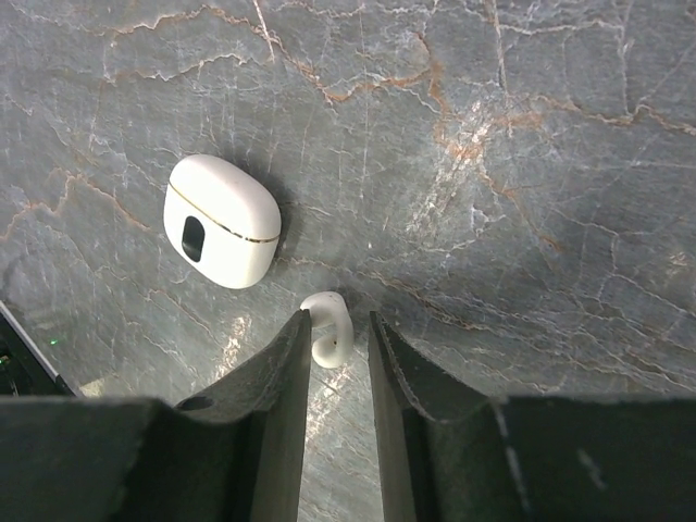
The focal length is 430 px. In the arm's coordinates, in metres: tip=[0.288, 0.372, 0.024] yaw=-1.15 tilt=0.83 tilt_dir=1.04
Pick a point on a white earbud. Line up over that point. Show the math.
White earbud: pixel (332, 348)
Going straight down, the gripper lands at: (351, 314)
Error right in the picture ≈ -0.008 m
Error up in the picture ≈ -0.014 m
Picture right, in the arm's axes = (cos(yaw), sin(yaw)) = (cos(-1.15), sin(-1.15)) = (0.408, -0.913)
Picture up, in the arm's axes = (-sin(yaw), cos(yaw)) = (0.913, 0.408)
Move = error right × picture right + error up × picture up = -0.008 × (0.408, -0.913) + (-0.014) × (0.913, 0.408) = (-0.016, 0.002) m
Goal = tip + move = (0.288, 0.372) + (-0.016, 0.002) = (0.272, 0.374) m
Length of the move = √((-0.016)² + 0.002²) = 0.016 m
Lined up before moving (within 0.02 m)? 0.016 < 0.02, so yes
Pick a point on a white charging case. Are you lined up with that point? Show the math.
White charging case: pixel (221, 214)
Going straight down, the gripper lands at: (351, 314)
Error right in the picture ≈ -0.043 m
Error up in the picture ≈ 0.037 m
Picture right, in the arm's axes = (cos(yaw), sin(yaw)) = (cos(-1.15), sin(-1.15)) = (0.408, -0.913)
Picture up, in the arm's axes = (-sin(yaw), cos(yaw)) = (0.913, 0.408)
Move = error right × picture right + error up × picture up = -0.043 × (0.408, -0.913) + 0.037 × (0.913, 0.408) = (0.016, 0.054) m
Goal = tip + move = (0.288, 0.372) + (0.016, 0.054) = (0.304, 0.426) m
Length of the move = √(0.016² + 0.054²) = 0.056 m
Lined up (within 0.02 m)? 0.056 ≥ 0.02, so no
